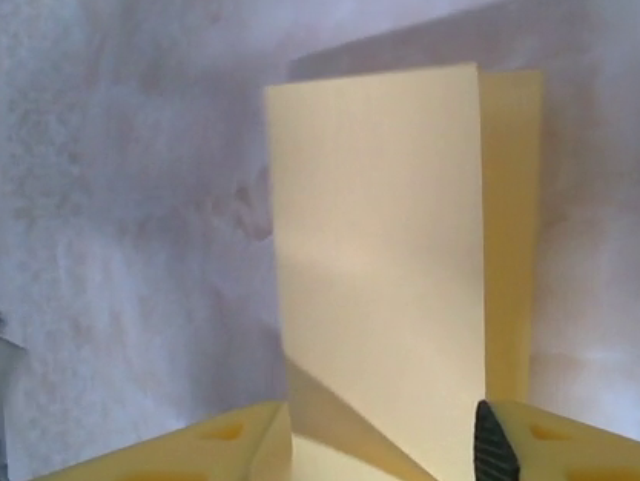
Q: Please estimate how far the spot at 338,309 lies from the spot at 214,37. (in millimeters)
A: The straight-line distance between the spot at 338,309 and the spot at 214,37 is 124 mm.
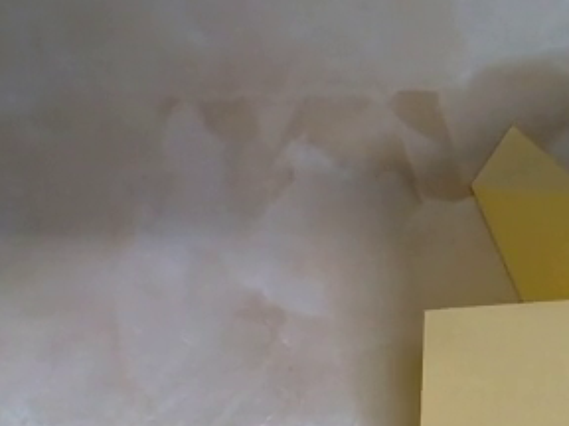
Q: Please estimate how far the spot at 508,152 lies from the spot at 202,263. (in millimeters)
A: The straight-line distance between the spot at 508,152 and the spot at 202,263 is 64 mm.
